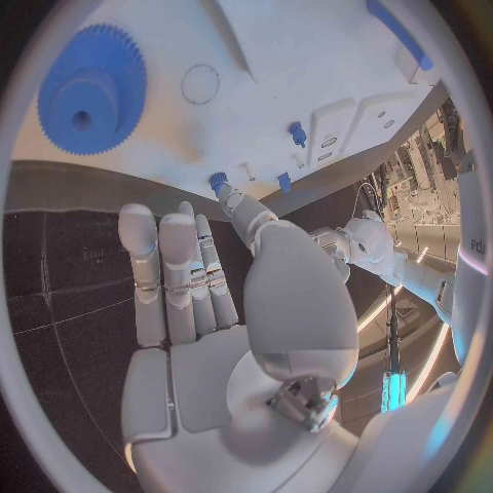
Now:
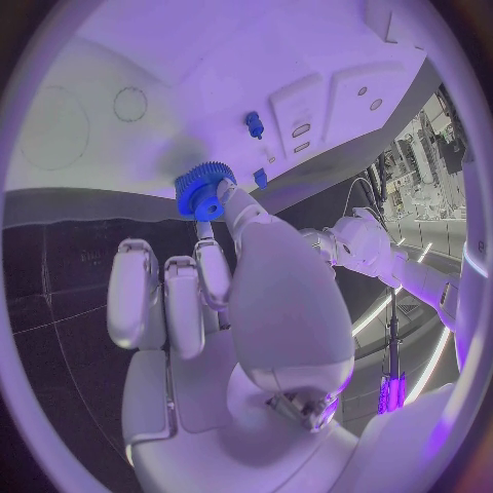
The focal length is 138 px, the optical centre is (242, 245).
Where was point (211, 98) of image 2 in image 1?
[271, 103]
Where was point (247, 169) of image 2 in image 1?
[273, 173]
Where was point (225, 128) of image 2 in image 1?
[271, 133]
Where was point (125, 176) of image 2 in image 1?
[164, 165]
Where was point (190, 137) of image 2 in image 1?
[241, 135]
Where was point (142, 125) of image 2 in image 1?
[202, 112]
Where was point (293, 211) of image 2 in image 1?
[298, 213]
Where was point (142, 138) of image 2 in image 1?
[197, 125]
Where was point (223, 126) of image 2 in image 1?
[271, 131]
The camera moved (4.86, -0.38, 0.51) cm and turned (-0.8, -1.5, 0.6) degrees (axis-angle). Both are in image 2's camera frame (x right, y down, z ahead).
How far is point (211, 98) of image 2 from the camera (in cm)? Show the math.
Match in image 1: (271, 103)
Lens distortion: too large to triangulate
Estimated depth ≈ 8.0 cm
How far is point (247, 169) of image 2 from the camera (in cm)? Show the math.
Match in image 1: (273, 173)
Lens distortion: too large to triangulate
Estimated depth ≈ 20.3 cm
